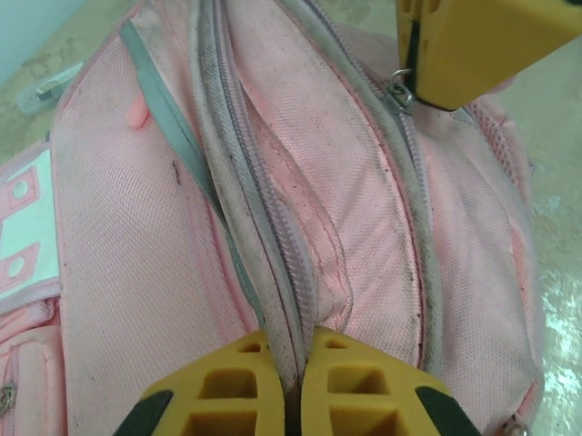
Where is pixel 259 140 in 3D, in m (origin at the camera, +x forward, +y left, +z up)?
(0.097, 0.008, 0.021)

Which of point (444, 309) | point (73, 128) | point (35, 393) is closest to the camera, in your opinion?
point (444, 309)

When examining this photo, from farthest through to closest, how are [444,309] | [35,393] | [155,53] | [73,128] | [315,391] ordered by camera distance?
[73,128] → [35,393] → [155,53] → [444,309] → [315,391]

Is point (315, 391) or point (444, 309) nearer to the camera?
point (315, 391)

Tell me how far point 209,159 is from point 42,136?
43.3cm

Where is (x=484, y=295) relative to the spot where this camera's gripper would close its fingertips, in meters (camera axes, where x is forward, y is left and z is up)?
(0.005, -0.055, 0.012)

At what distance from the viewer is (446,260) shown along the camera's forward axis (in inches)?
3.92

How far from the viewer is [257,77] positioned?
10.1cm

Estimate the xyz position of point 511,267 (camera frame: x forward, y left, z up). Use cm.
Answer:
(10.4, -6.7, -1.5)

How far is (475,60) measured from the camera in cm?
9.6

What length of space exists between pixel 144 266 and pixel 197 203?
0.035 meters

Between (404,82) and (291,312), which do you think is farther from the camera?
(404,82)

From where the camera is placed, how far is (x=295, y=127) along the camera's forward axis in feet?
0.327

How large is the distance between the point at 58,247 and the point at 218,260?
0.103 metres

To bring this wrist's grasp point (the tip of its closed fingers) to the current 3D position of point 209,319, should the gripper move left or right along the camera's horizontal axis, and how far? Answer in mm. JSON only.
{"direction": "left", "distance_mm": 28}

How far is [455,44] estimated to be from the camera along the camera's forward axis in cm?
9.4

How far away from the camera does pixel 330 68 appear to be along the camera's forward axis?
95mm

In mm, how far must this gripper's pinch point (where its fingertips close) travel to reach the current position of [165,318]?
61

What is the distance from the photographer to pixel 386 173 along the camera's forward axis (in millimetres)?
96

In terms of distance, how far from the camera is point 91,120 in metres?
0.181

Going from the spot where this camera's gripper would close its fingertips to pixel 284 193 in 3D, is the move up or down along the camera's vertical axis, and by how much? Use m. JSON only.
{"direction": "up", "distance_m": 0.040}

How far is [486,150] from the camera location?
0.126 metres

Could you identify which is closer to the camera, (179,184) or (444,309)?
(444,309)

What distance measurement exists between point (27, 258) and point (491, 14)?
9.13 inches

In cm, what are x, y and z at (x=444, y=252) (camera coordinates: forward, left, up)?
(10.0, -4.5, -1.0)

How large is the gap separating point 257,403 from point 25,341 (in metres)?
0.174

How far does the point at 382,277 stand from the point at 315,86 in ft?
0.180
